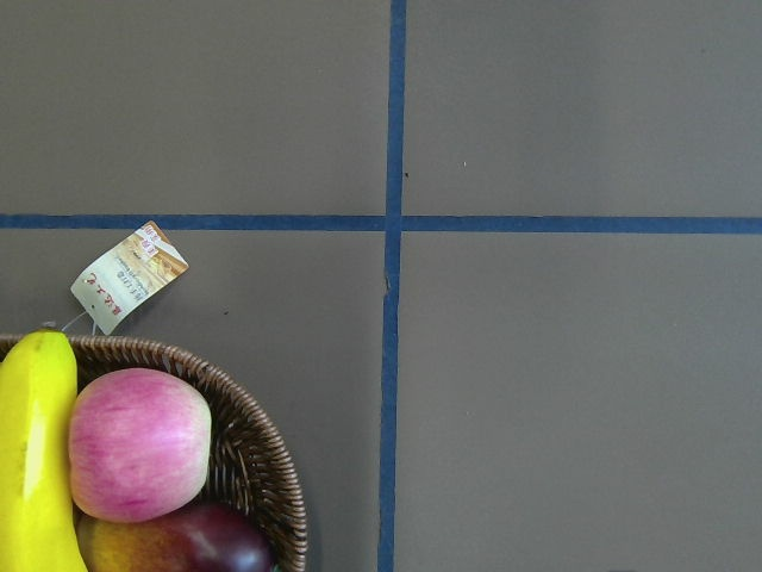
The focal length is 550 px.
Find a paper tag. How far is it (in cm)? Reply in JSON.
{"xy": [129, 275], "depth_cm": 36.5}
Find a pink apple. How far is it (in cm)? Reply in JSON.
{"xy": [138, 442], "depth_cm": 28.2}
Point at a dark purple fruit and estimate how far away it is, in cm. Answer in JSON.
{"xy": [204, 541], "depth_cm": 30.7}
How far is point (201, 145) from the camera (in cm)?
37.0
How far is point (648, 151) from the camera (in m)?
0.342
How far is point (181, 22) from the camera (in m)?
0.373
